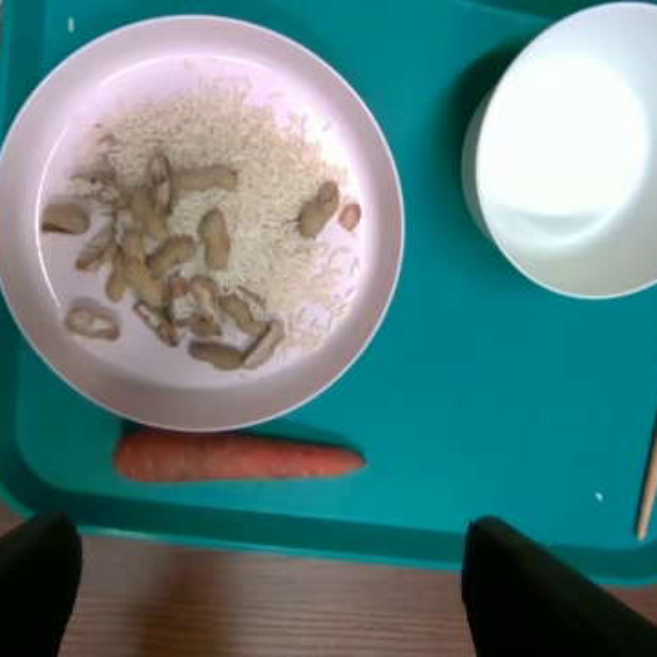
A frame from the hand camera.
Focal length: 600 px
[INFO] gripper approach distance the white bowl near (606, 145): 22.7 centimetres
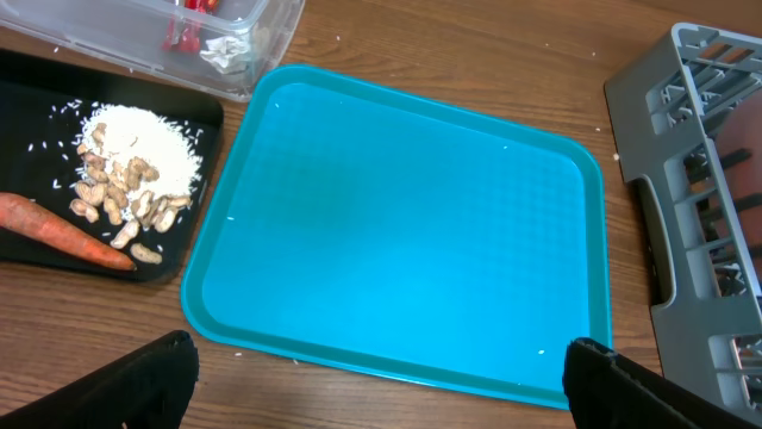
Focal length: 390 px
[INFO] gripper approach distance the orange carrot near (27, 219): 19.8 centimetres
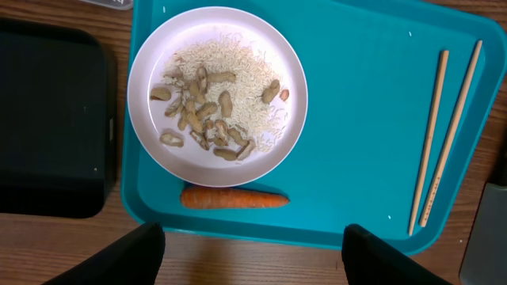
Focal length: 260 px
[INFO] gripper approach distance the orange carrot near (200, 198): 16.0 centimetres
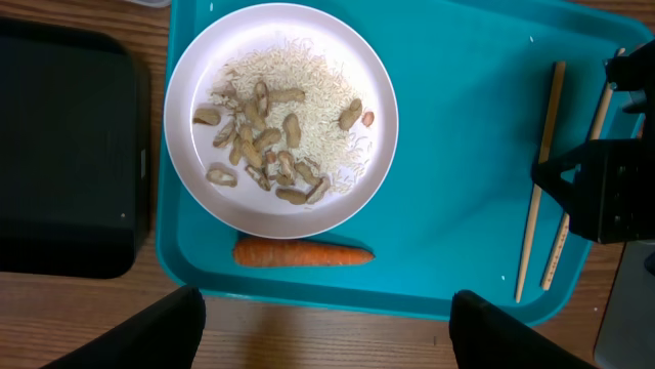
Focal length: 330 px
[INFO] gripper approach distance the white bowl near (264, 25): 21.3 centimetres
